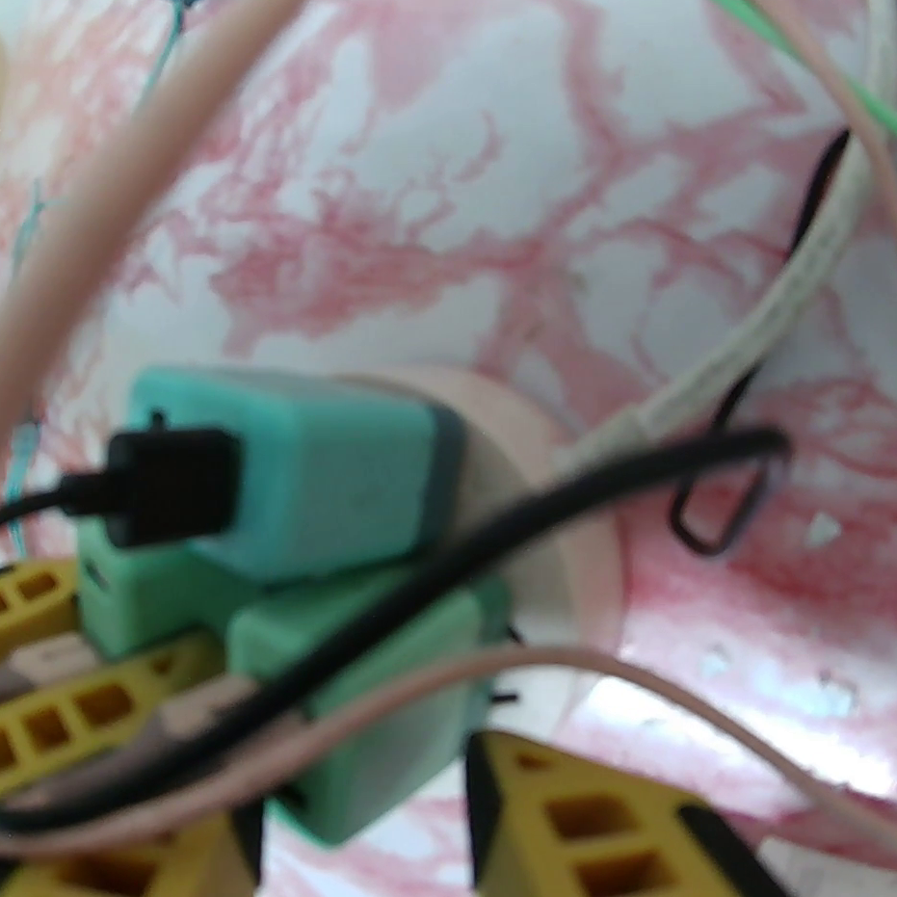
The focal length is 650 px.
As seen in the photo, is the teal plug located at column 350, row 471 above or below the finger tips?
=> above
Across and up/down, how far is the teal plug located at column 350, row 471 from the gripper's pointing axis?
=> left: 0.5 centimetres, up: 3.8 centimetres
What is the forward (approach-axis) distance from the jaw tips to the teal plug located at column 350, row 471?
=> 2.6 centimetres
